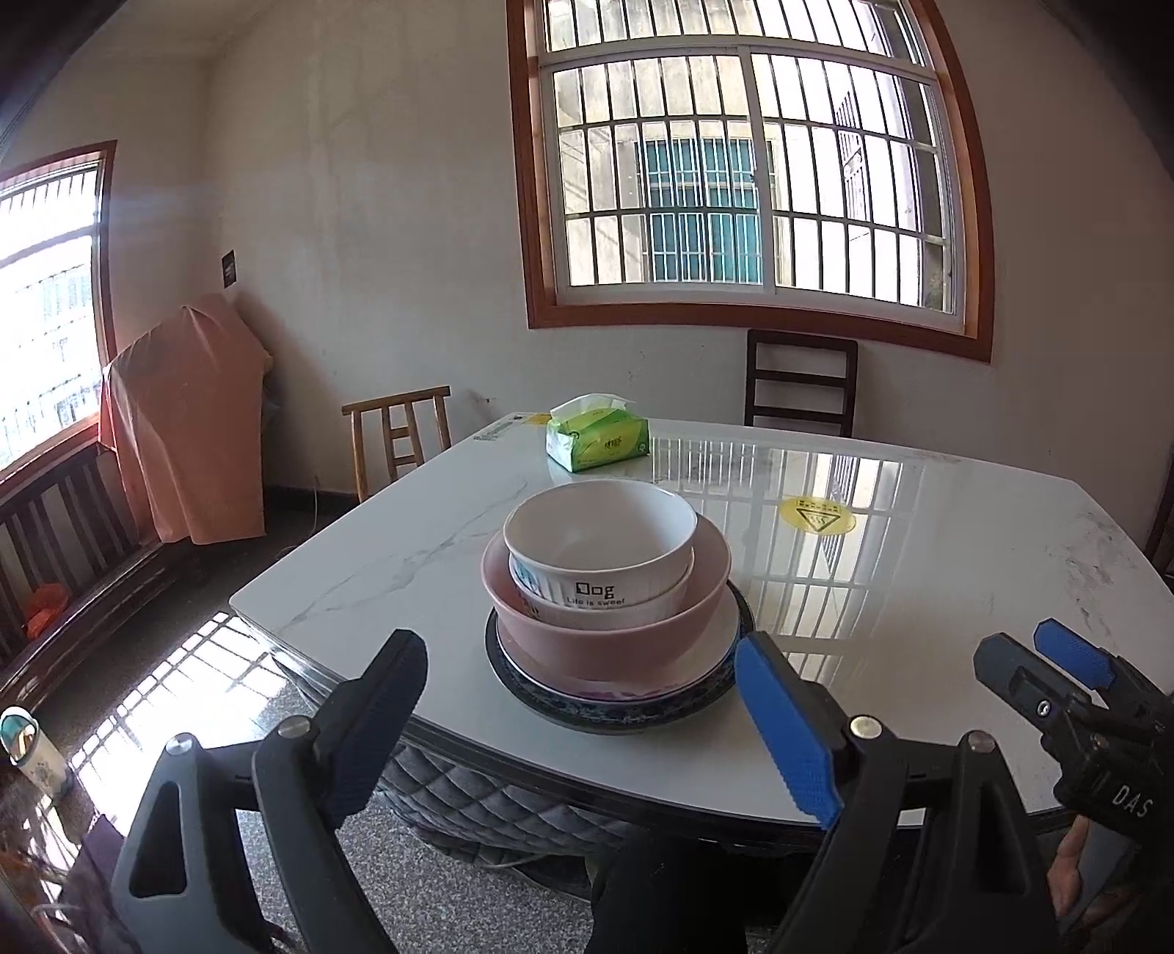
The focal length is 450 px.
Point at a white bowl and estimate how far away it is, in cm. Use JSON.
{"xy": [588, 544], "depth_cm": 29.2}
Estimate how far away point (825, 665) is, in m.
0.29
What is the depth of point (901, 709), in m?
0.23
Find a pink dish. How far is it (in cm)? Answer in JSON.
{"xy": [585, 654], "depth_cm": 22.1}
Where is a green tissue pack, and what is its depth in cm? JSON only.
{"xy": [593, 428], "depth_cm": 63.6}
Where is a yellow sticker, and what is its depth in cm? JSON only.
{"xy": [817, 514], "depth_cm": 48.4}
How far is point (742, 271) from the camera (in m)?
1.27
